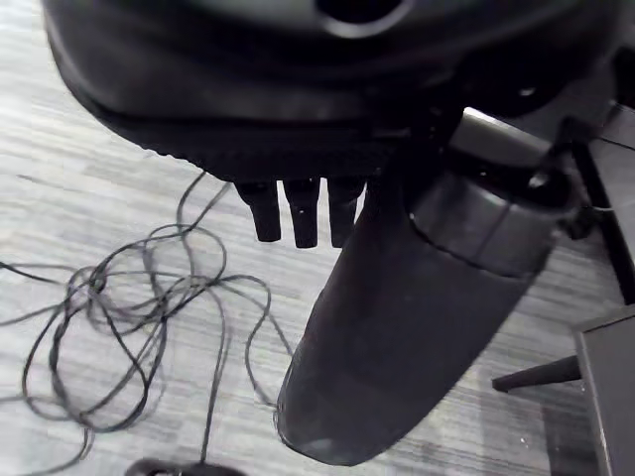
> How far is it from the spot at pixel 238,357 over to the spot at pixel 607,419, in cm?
62.4 cm
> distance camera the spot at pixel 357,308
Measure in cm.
6.5 cm
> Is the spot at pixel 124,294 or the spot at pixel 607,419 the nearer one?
the spot at pixel 607,419
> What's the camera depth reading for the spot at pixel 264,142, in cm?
6.4 cm
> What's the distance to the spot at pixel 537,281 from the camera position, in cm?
91.8 cm
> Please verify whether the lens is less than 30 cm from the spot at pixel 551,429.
no
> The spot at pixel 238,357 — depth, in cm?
64.0 cm
